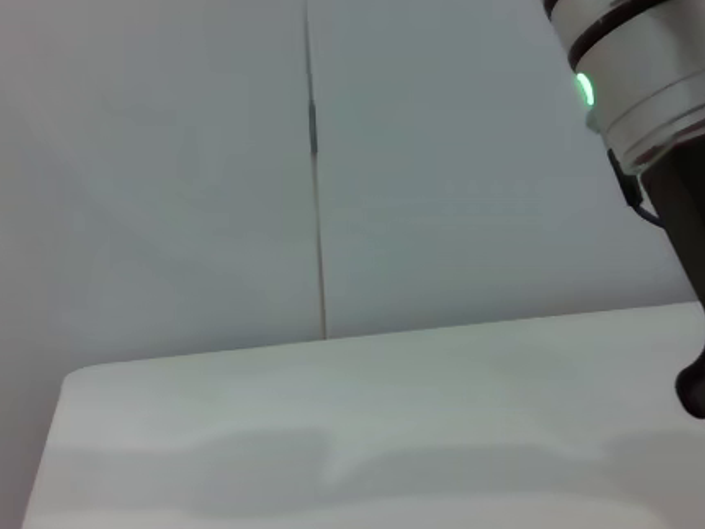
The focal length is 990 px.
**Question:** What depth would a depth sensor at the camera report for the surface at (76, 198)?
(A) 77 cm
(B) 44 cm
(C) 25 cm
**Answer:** (A)

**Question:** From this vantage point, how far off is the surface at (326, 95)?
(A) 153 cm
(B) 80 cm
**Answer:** (B)

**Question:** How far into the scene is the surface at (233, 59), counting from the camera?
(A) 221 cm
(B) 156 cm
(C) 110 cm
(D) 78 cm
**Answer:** (D)

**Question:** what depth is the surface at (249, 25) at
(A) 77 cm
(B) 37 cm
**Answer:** (A)

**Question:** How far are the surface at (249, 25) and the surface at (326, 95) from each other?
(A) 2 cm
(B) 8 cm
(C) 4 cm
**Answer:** (B)

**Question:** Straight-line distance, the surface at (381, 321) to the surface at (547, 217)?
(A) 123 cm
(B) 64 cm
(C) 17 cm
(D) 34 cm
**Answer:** (C)

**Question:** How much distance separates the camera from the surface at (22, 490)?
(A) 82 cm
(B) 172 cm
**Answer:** (A)

